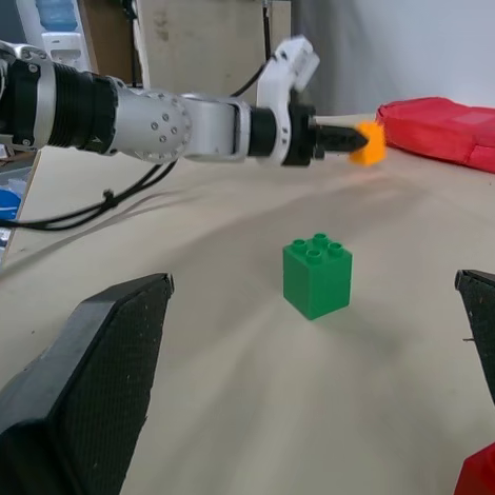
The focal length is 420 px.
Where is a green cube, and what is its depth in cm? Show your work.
Pixel: (316, 263)
Endpoints: (317, 234), (317, 317)
Apparent size = 317 - 234 = 83 px
Actual size ≈ 5.2 cm
Distance = focal length × actual size / apparent size = 420 × 5.2 / 83 = 26.3 cm
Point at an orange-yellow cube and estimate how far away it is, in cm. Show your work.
Pixel: (372, 153)
Endpoints: (367, 121), (367, 164)
Apparent size = 164 - 121 = 43 px
Actual size ≈ 5.0 cm
Distance = focal length × actual size / apparent size = 420 × 5.0 / 43 = 48.8 cm
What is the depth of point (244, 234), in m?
0.356
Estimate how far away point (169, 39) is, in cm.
106.6
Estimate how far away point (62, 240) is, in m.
0.340
